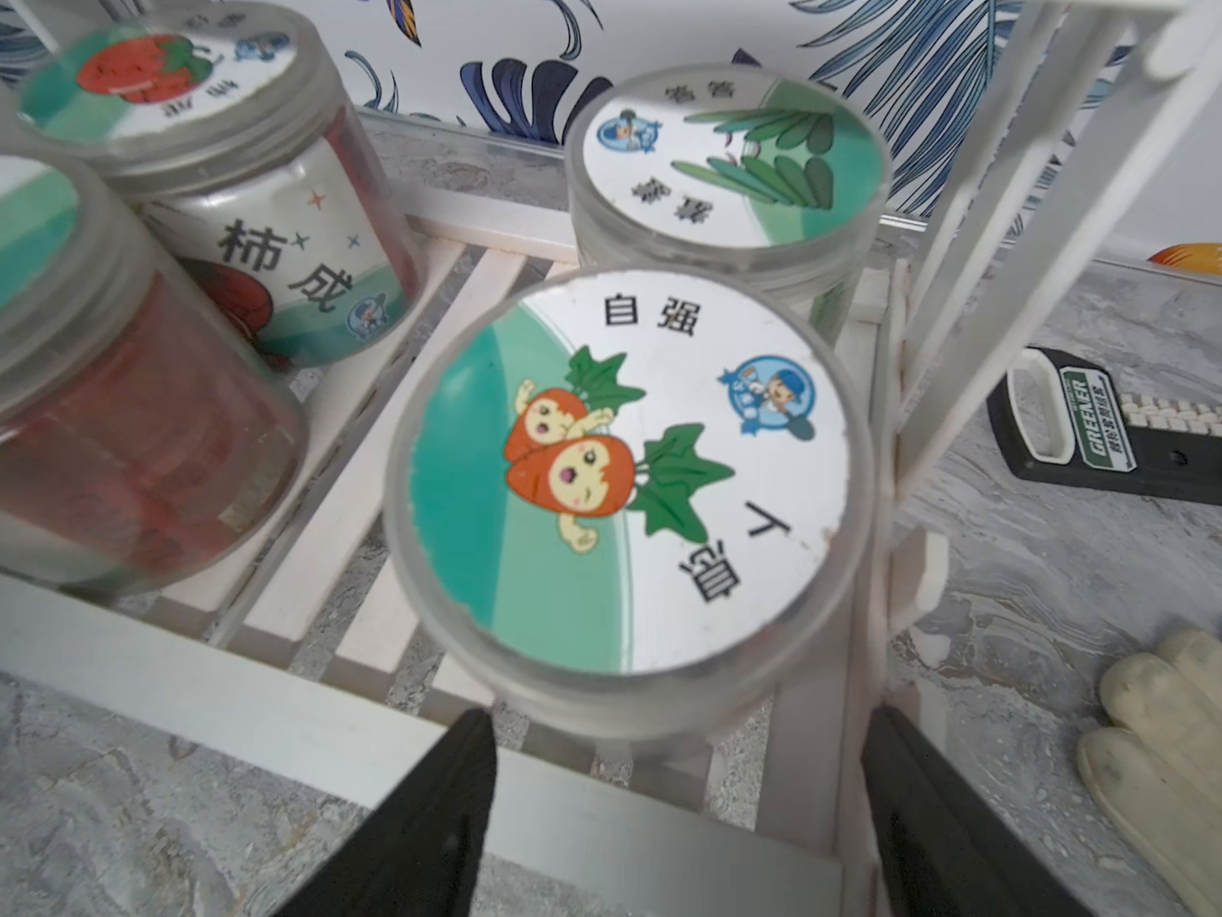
I need the actual distance from the jar at (x=197, y=103) to the lid at (x=631, y=489), not the on-screen one. (Unit: inches) Format: JSON
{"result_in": 6.5}
Tell me the width of the lid at (x=631, y=489) in the real world. (Unit: inches) Format: JSON
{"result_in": 3.4}
The jar at (x=197, y=103) or the lid at (x=631, y=489), which one's closer? Format: JSON
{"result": "lid"}
